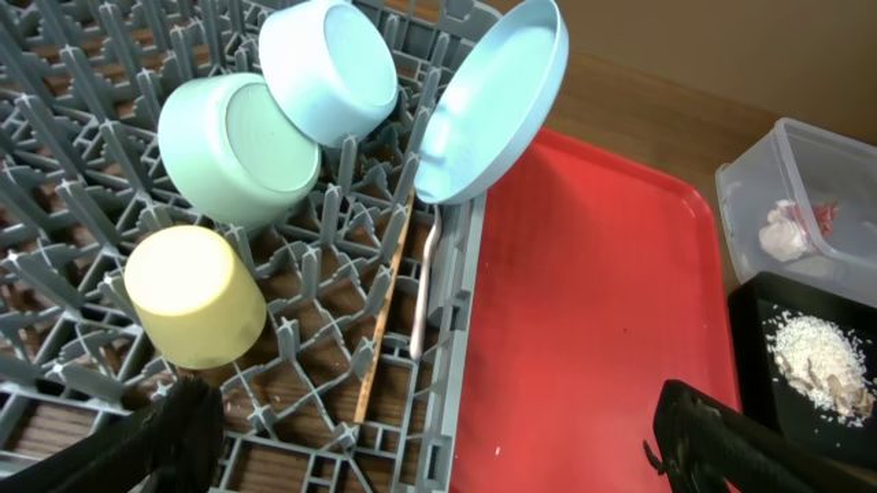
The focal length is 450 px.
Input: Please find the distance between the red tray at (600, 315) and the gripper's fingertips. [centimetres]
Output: 38.7
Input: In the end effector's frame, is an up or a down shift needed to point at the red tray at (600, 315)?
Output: down
